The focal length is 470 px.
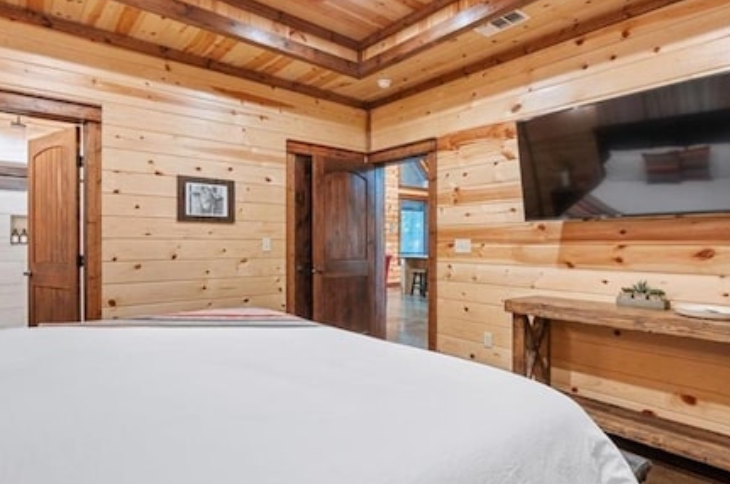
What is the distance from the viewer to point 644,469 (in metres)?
1.73

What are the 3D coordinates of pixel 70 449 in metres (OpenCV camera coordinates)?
(-0.52, 0.36, 0.84)

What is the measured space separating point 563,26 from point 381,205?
2.45m

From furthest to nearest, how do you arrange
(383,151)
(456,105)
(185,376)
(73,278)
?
(383,151) → (456,105) → (73,278) → (185,376)

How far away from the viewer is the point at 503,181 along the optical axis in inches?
141

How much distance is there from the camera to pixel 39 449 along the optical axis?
32.9 inches

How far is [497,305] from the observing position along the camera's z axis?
11.9 feet

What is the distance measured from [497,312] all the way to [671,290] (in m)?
1.19

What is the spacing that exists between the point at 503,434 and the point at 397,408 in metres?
0.23

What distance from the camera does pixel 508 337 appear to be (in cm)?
354

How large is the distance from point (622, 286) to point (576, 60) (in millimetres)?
1533

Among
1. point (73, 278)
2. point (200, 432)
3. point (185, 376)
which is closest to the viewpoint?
point (200, 432)

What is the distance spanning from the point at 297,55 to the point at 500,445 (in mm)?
3231

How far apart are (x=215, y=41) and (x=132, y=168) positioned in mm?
1083

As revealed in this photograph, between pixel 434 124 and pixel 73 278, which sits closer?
pixel 73 278

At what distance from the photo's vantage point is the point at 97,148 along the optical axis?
3.22 m

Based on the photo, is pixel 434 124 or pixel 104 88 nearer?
pixel 104 88

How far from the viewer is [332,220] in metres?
4.44

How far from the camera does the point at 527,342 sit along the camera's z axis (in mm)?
3157

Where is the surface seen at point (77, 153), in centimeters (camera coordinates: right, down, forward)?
(-198, -61, 322)

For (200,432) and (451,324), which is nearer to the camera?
(200,432)

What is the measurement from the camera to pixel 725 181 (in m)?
2.40

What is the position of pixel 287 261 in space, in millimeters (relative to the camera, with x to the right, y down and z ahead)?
(-689, 167, 4182)
